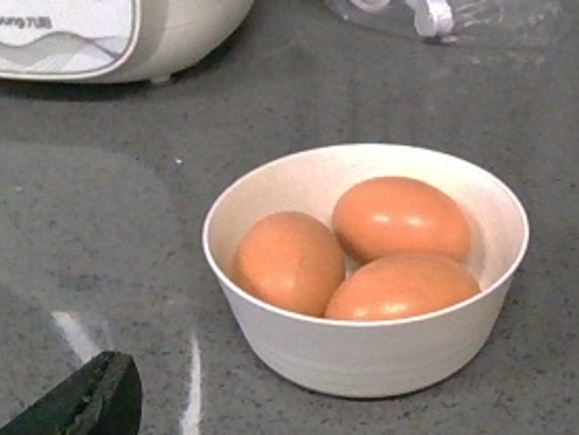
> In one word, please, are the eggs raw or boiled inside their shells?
Unknown
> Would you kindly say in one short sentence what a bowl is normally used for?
A bowl is normally used for holding food.
> distance from camera to pixel <369, 107>?
Around 49.2 cm.
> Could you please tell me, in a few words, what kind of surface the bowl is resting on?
A grey speckled countertop
> Quick one: depth of pixel <448, 290>?
Around 27.6 cm.
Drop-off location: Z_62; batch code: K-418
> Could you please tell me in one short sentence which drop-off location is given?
The drop-off location is Z_62.
> i need the depth for pixel <134, 148>
Around 45.8 cm.
> Does the camera see pixel <538, 11> at a greater distance than the round white bowl at <367, 350>? (Y/N)
Y.
